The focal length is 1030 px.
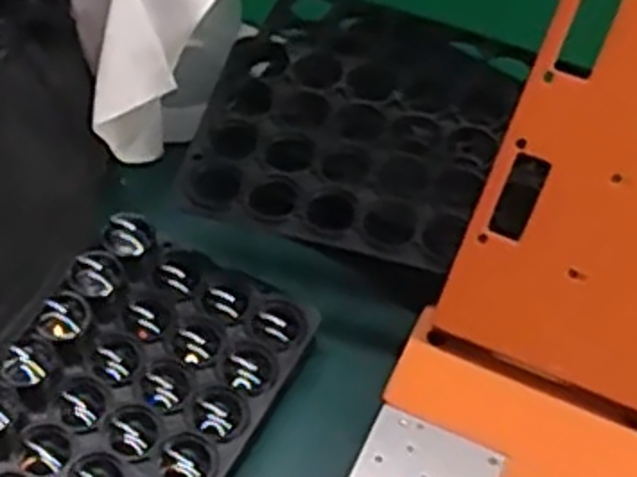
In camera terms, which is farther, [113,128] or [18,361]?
[113,128]

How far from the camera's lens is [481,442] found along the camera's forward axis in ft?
1.248

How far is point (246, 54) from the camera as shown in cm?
46.6

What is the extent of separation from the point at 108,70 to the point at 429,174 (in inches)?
5.47

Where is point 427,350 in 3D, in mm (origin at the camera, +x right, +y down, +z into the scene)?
(42, 43, 402)

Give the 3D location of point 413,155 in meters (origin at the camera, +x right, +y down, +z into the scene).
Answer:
(0.038, -0.034, 0.430)

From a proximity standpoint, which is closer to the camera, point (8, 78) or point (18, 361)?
point (18, 361)

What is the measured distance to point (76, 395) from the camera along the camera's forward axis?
1.287 ft

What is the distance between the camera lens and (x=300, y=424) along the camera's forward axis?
42.0 cm

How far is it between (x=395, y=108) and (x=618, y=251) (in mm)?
120

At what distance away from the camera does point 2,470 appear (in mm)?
371

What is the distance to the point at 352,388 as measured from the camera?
0.433m

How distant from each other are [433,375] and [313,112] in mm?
124

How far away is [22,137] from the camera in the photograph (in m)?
0.439

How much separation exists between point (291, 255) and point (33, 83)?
0.461 ft

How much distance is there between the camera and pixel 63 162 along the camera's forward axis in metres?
0.429

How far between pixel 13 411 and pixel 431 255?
17.1 cm

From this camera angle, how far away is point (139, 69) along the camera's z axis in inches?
16.80

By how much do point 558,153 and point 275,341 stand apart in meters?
0.131

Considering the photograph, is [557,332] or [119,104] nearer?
[557,332]

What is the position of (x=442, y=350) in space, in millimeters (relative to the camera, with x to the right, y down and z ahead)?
(48, 44, 404)
